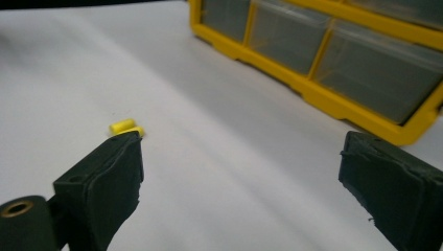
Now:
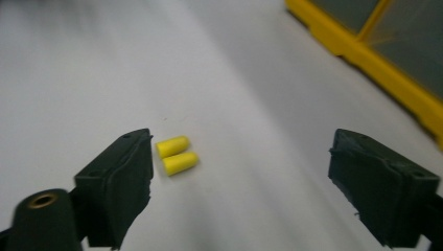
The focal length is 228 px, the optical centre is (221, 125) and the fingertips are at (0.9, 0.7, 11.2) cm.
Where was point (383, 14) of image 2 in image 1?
[253, 27]
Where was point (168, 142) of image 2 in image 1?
[119, 122]
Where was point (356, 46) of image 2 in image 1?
[244, 50]
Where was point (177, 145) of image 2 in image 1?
[126, 123]
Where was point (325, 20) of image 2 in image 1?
[221, 37]
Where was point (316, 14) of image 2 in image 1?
[214, 34]
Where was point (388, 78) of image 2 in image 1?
[268, 66]
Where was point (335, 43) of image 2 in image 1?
[231, 51]
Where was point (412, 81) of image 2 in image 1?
[280, 64]
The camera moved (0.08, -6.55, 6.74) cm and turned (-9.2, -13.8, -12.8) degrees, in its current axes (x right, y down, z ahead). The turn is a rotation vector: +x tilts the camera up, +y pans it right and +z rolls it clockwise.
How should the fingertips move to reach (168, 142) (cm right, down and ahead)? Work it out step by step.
Same point in image 1: (119, 122)
Lens distortion: small
Corrected for the turn = (119, 122) rotated by (9.2, 13.8, 12.8) degrees = (185, 71)
Shift in y = 71 - 142 = -71 px
Pixels from centre = 71 - 125 = -54 px
Depth = (focal length * move down - pixels from centre * move ahead) / shift = (228 * (-6.55) - (-54) * 6.74) / (-71) = (-1493.4 - (-363.96)) / (-71) = -1129.44 / (-71) = 15.9 cm
Right of the camera = (x - centre x) * depth / focal length = (168 - 221) * 15.9 / 228 = -3.7 cm
Down from the camera = (y - centre y) * depth / focal length = (142 - 125) * 15.9 / 228 = 1.2 cm
From the fingertips = (right, down, depth) - fingertips = (-3.7, 1.2, 15.9) - (0.9, 0.7, 11.2) = (-4.6, 0.5, 4.7) cm
Between the fingers? no
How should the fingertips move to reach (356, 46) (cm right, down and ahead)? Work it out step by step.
Same point in image 1: (244, 50)
Lens distortion: small
Corrected for the turn = (244, 50) rotated by (9.2, 13.8, 12.8) degrees = (329, 15)
Shift in y = 15 - 46 = -31 px
Pixels from centre = 15 - 125 = -110 px
Depth = (focal length * move down - pixels from centre * move ahead) / shift = (228 * (-6.55) - (-110) * 6.74) / (-31) = (-1493.4 - (-741.4)) / (-31) = -752 / (-31) = 24.3 cm
Right of the camera ≈ 14.7 cm
Down from the camera ≈ -8.4 cm
From the fingertips = (right, down, depth) - fingertips = (14.7, -8.4, 24.3) - (0.9, 0.7, 11.2) = (13.8, -9.1, 13.1) cm
Between the fingers? no
